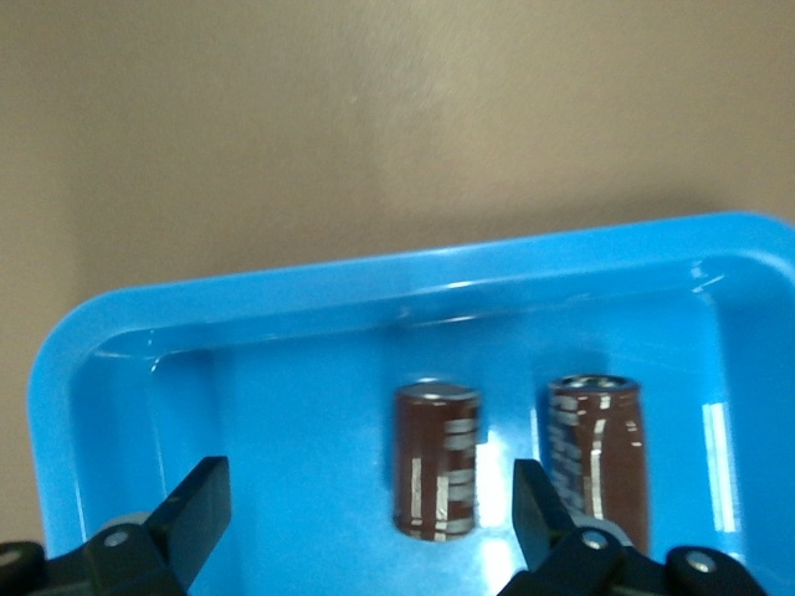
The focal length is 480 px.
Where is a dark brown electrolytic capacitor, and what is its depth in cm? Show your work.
Location: (435, 412)
Edges: (396, 461), (474, 462)
Size in the image = sqrt((474 - 396)^2 + (462 - 461)^2) = 78 px
True size: about 2.5 cm
Distance = focal length * true size / size in the image = 480 * 2.5 / 78 = 15.4 cm
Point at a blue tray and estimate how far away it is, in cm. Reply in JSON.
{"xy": [271, 369], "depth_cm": 17.8}
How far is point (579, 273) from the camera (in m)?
0.15
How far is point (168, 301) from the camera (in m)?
0.15
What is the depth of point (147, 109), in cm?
17.8
